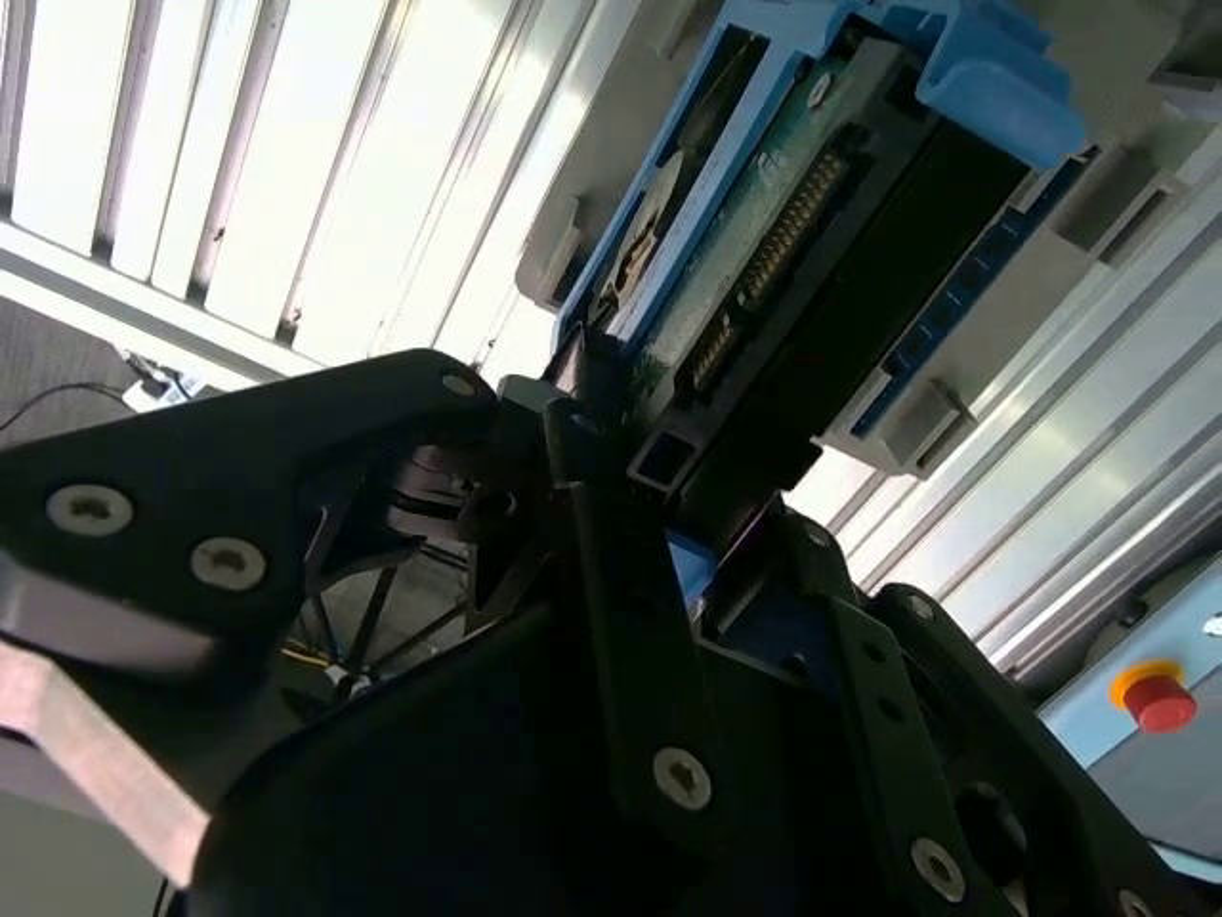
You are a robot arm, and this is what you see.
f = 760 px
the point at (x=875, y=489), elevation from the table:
0.0 inches
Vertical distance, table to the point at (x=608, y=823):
10.9 inches
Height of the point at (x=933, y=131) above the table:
8.4 inches
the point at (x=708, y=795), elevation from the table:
10.7 inches
